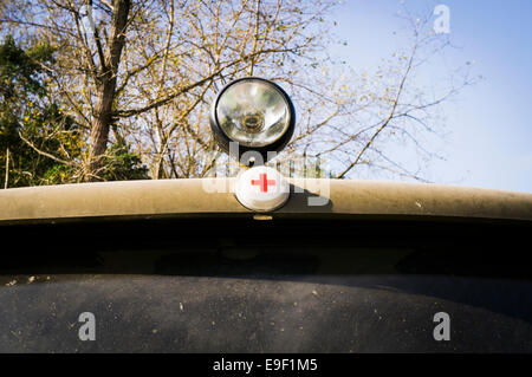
To grasp the white round sign at (261, 189), the gripper must open about 9 cm.
The white round sign at (261, 189) has a depth from the camera of 114 cm.
The z-distance from the camera to the spotlight housing at (253, 116) is 129 cm.
The spotlight housing at (253, 116) measures 17 cm across.
